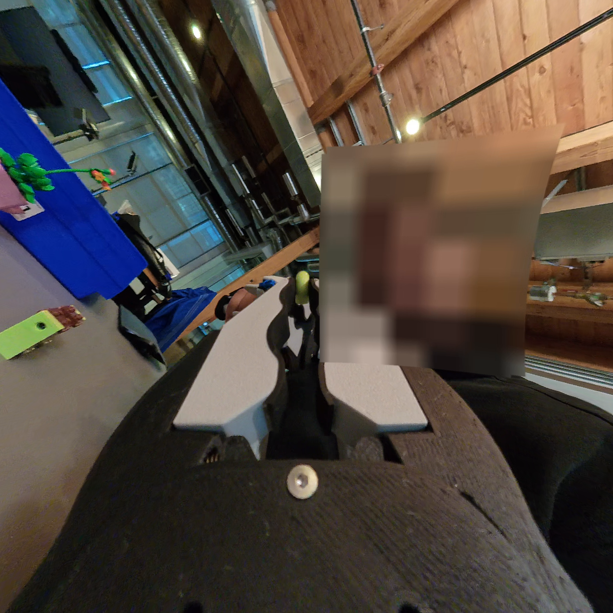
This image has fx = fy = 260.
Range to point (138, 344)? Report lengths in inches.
18
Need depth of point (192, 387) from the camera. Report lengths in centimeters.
7
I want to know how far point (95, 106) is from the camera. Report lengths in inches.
176
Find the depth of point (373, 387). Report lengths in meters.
0.07
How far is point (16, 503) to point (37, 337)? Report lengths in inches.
4
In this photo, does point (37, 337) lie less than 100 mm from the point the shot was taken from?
no
